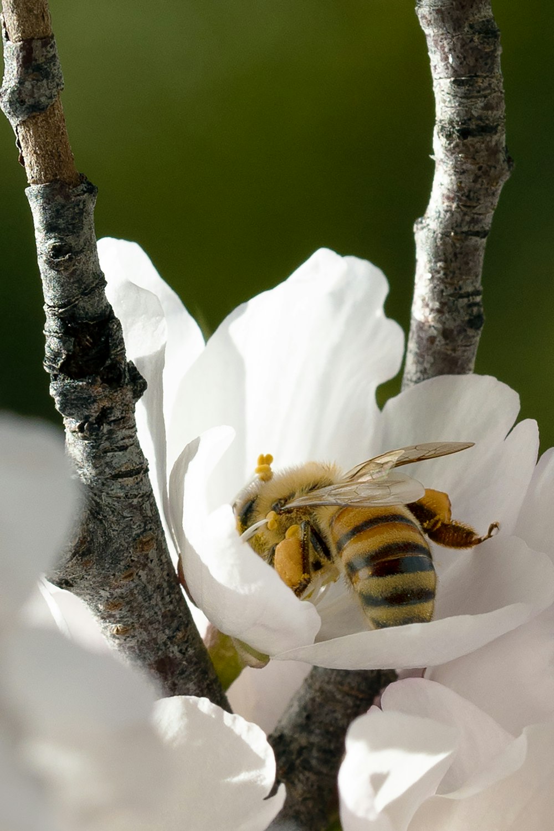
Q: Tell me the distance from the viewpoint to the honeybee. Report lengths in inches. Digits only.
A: 2.7
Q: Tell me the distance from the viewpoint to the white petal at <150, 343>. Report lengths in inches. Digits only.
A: 2.6
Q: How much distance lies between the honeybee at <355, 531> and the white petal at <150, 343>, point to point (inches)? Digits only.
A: 0.6
